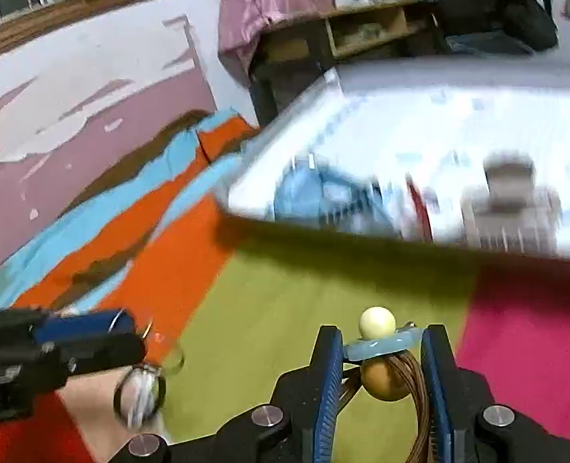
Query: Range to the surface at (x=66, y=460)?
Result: 10 inches
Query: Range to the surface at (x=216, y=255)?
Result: 15 inches
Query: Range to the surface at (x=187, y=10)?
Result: 47 inches
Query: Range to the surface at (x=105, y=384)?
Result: 13 inches
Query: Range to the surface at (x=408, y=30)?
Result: 58 inches
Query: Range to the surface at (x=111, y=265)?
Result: 28 inches
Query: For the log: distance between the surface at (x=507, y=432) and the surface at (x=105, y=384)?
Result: 14 inches
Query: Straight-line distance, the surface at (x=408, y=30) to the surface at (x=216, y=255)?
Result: 59 inches
